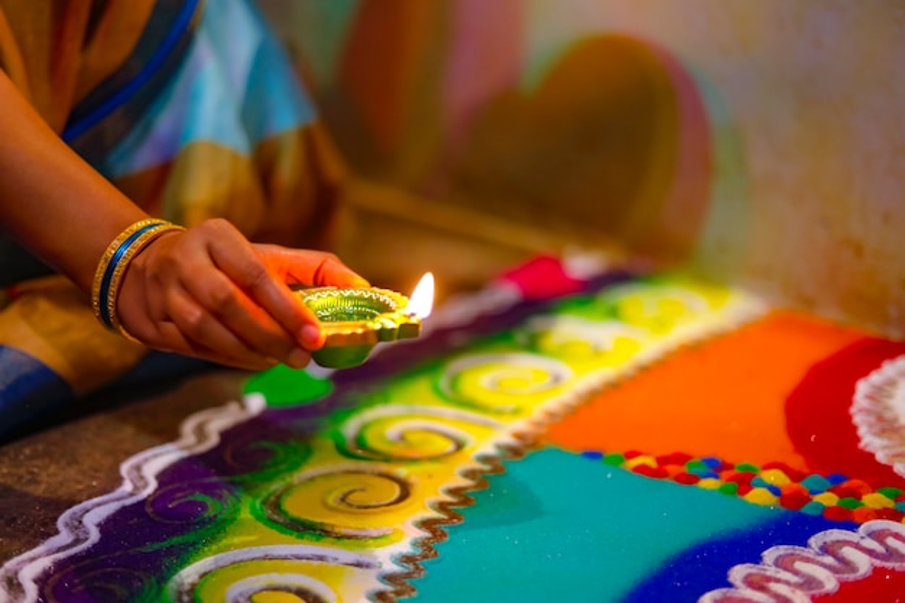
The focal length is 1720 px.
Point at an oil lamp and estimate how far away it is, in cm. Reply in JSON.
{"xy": [365, 318], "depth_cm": 97.7}
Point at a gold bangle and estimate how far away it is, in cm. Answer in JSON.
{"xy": [119, 268], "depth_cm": 96.5}
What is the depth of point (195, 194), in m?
1.26
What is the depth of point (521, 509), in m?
1.06
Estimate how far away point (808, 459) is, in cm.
112.8
